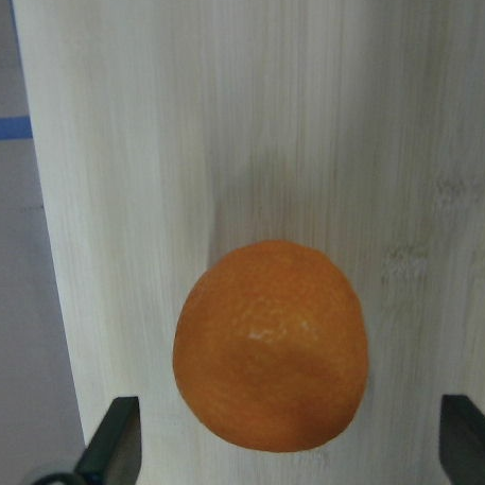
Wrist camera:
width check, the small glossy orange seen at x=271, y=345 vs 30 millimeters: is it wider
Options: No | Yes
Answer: Yes
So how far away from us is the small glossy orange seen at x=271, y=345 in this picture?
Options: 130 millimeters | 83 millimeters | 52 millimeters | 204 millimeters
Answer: 130 millimeters
